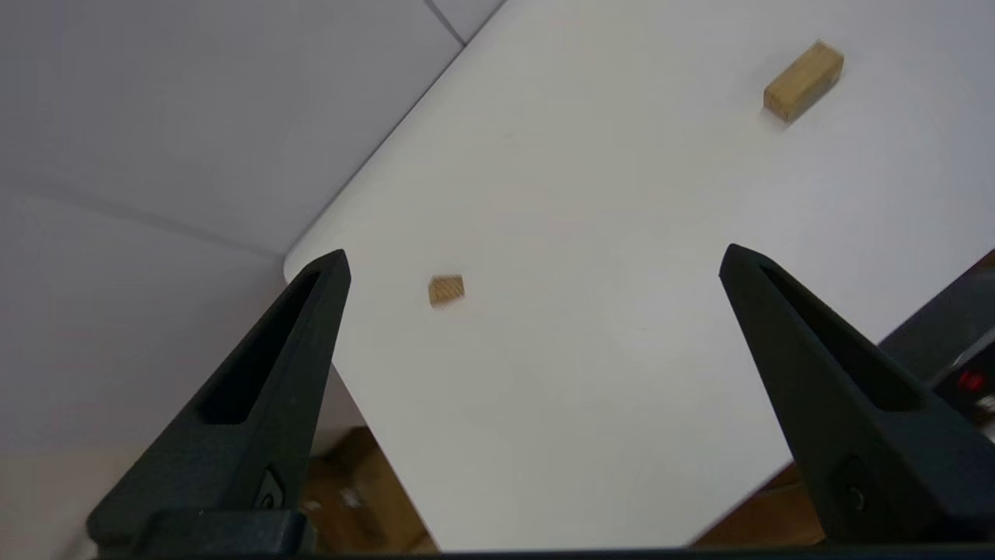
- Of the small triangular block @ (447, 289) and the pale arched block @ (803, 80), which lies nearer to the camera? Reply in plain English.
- Between the small triangular block @ (447, 289) and the pale arched block @ (803, 80), the lens is nearest to the pale arched block.
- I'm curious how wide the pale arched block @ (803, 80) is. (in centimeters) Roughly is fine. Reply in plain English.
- For the pale arched block @ (803, 80), the width is 4 cm.
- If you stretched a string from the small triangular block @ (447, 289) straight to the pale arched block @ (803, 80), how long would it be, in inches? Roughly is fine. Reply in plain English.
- In the real scene, the small triangular block @ (447, 289) and the pale arched block @ (803, 80) are separated by 16 in, point to point.
